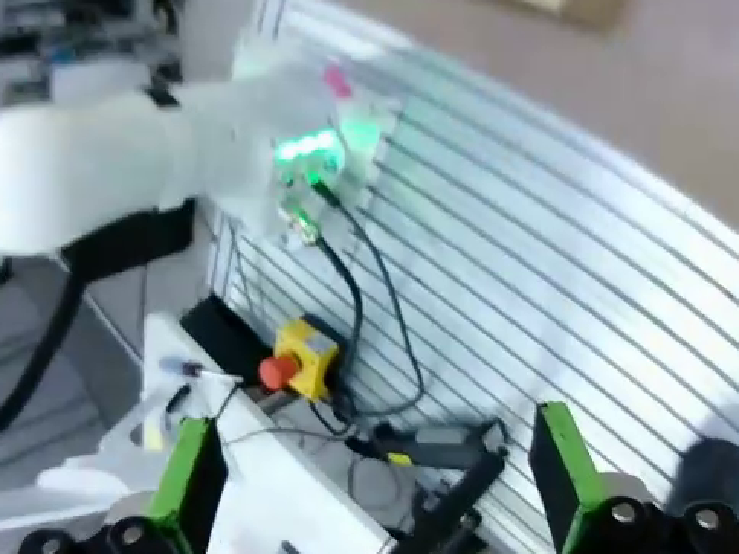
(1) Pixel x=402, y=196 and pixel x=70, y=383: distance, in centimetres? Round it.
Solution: 382 centimetres
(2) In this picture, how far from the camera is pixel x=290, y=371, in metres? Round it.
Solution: 0.68 metres
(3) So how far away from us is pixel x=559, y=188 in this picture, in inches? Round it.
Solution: 18 inches
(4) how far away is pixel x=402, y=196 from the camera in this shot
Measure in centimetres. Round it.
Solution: 58 centimetres
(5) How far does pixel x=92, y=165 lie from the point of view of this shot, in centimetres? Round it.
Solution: 37 centimetres
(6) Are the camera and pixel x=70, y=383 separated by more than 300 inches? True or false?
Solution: False
